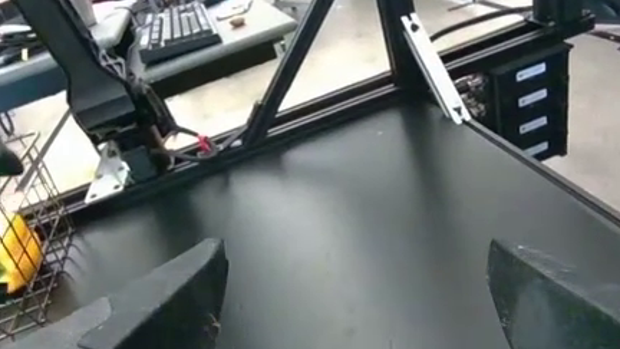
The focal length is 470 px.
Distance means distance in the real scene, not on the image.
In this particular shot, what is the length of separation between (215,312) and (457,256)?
0.292 meters

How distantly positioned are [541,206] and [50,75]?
2.551 feet

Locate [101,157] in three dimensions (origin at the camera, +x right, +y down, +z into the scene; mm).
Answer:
(-301, -25, 674)

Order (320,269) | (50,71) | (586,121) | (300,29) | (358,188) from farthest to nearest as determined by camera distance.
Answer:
(586,121) > (50,71) > (300,29) > (358,188) > (320,269)

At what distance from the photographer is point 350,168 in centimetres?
50.3

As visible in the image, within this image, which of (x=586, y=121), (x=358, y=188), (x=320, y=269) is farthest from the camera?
(x=586, y=121)

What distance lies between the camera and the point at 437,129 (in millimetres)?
524

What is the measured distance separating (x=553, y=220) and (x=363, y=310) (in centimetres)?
16.7

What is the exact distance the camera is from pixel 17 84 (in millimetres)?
786

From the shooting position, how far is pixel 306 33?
552mm

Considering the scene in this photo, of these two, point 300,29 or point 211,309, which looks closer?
point 211,309

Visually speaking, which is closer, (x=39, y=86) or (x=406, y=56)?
(x=406, y=56)

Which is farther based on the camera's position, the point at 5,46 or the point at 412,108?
the point at 5,46

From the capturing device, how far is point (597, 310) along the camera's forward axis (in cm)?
7.0

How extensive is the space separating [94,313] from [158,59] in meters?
0.886

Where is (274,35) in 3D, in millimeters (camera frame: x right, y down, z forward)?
(-66, -264, 883)

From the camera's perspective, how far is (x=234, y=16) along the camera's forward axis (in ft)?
3.438

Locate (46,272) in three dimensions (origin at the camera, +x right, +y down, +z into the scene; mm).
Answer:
(-277, 103, 490)

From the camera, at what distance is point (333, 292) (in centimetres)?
35.9

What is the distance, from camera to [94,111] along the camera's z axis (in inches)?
20.46

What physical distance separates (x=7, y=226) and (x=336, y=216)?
0.340 m

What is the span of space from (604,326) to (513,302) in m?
0.026

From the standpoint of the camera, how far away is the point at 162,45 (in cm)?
87.4
